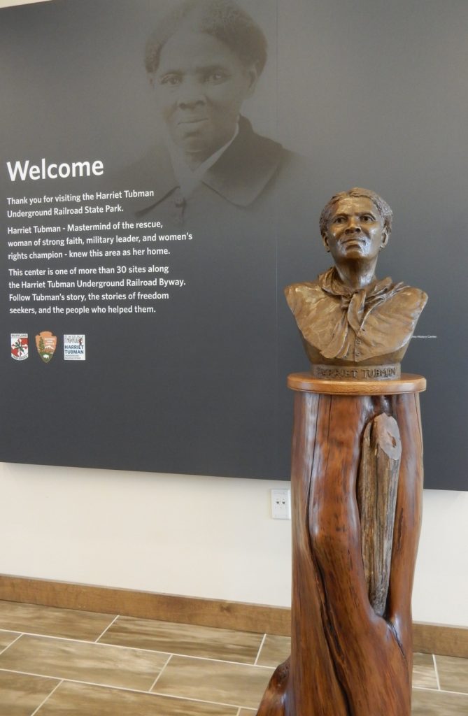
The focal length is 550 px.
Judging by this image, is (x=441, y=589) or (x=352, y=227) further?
(x=441, y=589)

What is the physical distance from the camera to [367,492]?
4.68 feet

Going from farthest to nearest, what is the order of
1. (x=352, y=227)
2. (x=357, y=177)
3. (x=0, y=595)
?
(x=0, y=595) → (x=357, y=177) → (x=352, y=227)

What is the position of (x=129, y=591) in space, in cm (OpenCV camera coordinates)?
(-47, 106, 250)

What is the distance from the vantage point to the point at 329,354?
147 cm

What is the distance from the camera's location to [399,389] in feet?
4.61

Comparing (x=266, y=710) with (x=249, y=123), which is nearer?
(x=266, y=710)

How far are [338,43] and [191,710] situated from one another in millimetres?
2471

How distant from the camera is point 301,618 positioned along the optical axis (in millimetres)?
1545

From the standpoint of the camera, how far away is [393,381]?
1.42 meters

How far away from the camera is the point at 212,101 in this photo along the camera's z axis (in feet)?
7.26

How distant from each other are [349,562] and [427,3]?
1.95 metres

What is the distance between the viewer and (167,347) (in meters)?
2.35

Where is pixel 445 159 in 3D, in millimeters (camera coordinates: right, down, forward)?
(784, -736, 2035)

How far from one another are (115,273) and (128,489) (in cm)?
97

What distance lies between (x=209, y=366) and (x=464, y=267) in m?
1.06

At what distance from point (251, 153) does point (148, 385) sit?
3.44 feet

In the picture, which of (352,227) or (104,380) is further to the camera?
(104,380)

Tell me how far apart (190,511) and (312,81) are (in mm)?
1841

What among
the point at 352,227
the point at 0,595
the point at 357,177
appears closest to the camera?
the point at 352,227

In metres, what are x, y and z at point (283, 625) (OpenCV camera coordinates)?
(0.21, 1.14, 2.34)

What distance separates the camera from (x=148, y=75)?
89.7 inches

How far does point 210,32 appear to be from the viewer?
2.19 m
